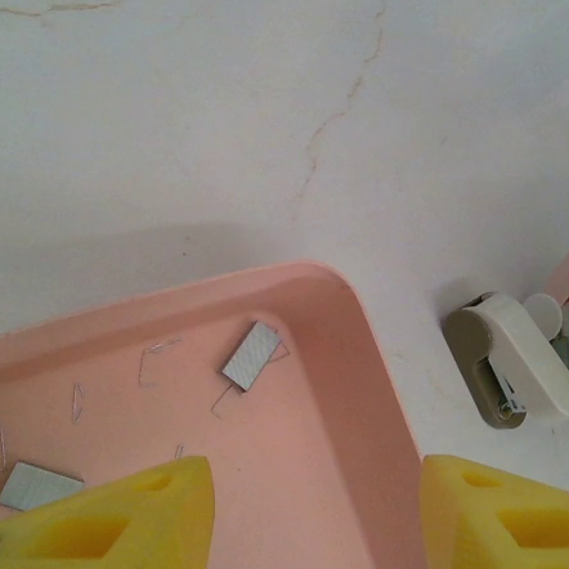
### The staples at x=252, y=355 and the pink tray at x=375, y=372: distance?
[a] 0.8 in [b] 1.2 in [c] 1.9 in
c

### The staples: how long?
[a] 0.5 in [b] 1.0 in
b

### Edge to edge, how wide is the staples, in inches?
0.5 in

